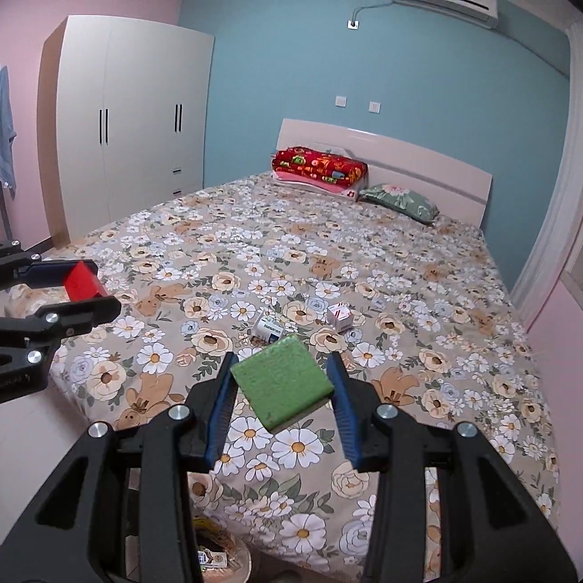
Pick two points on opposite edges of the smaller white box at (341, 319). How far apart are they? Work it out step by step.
Real span ≈ 6.9 cm
Opposite edges: (333, 304), (346, 329)
Span in the image = √((346 − 333)² + (329 − 304)²) = 28 px
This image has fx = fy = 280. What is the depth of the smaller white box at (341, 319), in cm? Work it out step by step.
Depth = focal length × real span ÷ span in the image = 280 × 6.9 ÷ 28 = 69.0 cm
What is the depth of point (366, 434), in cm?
6.7
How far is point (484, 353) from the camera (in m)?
0.629
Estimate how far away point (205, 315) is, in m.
0.658
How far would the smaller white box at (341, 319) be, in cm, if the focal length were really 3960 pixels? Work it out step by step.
Depth = focal length × real span ÷ span in the image = 3960 × 6.9 ÷ 28 = 975.9 cm
